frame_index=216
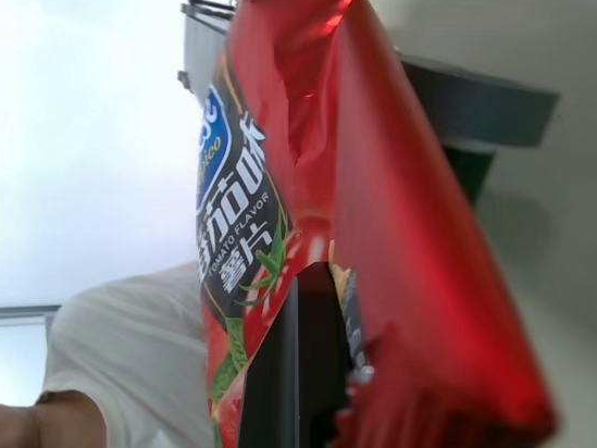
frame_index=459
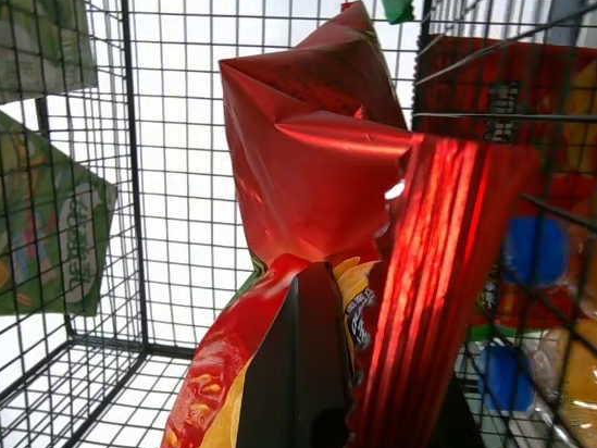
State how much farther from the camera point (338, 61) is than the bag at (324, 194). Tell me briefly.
It's 2.2 cm farther away.
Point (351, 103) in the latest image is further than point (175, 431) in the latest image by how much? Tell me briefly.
Close to 2.4 cm.
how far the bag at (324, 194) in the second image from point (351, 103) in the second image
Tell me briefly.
It's about 3.5 cm.
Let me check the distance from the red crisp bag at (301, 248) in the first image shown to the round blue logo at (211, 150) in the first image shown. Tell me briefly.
My estimate is 7.4 cm.
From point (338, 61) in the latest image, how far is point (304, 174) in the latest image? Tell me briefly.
They're about 4.1 cm apart.
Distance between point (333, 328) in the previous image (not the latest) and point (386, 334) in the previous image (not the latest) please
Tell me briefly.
Estimated: 0.9 cm.
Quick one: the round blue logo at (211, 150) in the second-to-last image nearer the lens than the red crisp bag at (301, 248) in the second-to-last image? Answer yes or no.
no
